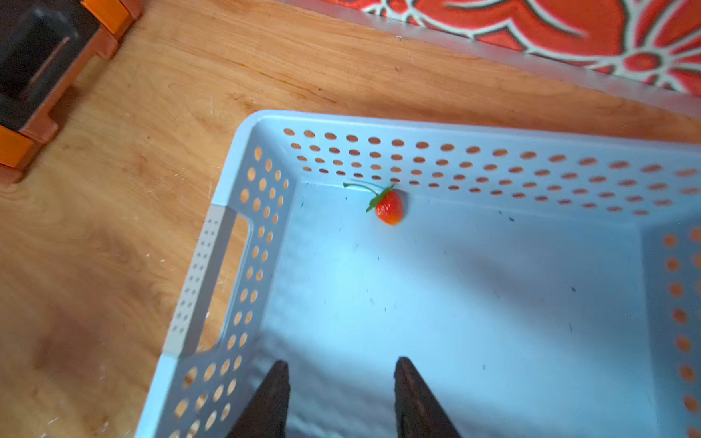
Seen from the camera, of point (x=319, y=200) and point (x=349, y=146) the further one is point (x=319, y=200).
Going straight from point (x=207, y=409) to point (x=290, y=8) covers 15.4in.
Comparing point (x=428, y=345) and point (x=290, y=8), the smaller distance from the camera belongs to point (x=428, y=345).
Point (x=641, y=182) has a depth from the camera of 6.3in.
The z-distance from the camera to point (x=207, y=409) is 6.4in.
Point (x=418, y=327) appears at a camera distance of 7.9in.
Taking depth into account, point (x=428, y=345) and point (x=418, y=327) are 0.5in apart.
